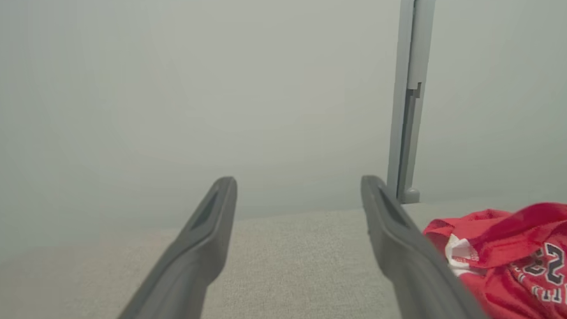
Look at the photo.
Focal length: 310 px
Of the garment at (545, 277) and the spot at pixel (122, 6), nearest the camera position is the garment at (545, 277).
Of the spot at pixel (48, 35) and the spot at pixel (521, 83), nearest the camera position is the spot at pixel (48, 35).
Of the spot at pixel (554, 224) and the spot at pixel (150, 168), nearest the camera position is the spot at pixel (554, 224).
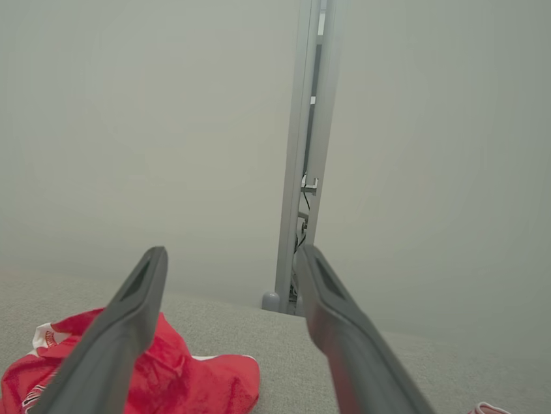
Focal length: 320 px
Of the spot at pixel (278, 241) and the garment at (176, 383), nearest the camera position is the garment at (176, 383).
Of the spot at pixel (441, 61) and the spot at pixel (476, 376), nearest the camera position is the spot at pixel (476, 376).
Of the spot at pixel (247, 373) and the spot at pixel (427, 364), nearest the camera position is the spot at pixel (247, 373).
